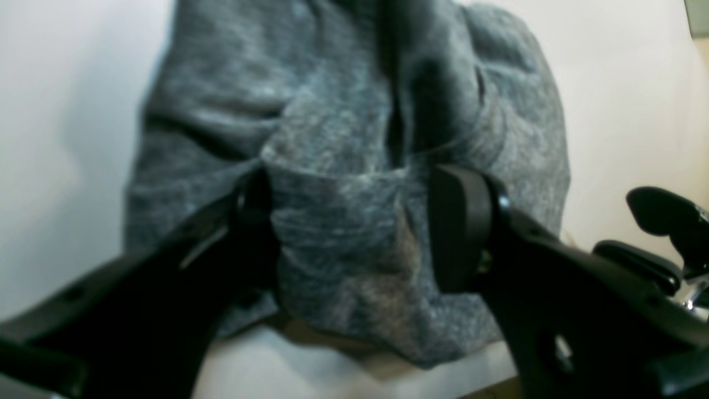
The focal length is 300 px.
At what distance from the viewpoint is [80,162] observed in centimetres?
10.5

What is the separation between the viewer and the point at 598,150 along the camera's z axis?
0.932ft

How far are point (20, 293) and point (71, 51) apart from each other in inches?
3.35

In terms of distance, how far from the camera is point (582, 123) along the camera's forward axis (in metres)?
0.270

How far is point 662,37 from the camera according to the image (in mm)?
336

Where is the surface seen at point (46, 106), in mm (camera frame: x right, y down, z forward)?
(-106, -33, 100)

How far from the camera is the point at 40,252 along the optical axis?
0.337ft

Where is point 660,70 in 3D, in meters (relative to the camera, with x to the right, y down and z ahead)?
(0.343, -0.151, 0.337)

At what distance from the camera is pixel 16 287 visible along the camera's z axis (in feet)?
0.331

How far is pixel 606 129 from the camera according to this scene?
0.289 m

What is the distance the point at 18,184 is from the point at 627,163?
0.448m

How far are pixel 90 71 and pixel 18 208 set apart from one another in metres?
0.053

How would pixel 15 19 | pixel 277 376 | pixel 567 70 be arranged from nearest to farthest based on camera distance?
pixel 15 19
pixel 277 376
pixel 567 70

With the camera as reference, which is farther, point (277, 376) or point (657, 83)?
point (657, 83)

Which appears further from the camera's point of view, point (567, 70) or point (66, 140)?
point (567, 70)

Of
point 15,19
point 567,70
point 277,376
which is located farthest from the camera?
point 567,70

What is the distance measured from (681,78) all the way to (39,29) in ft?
1.896

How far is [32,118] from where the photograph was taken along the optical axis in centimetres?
9.9

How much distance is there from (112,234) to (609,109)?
0.392 metres

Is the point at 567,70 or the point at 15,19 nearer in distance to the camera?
the point at 15,19

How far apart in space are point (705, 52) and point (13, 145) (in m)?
0.683

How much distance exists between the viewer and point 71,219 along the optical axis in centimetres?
10.6

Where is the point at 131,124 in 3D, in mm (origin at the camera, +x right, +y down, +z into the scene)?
(-83, -28, 108)
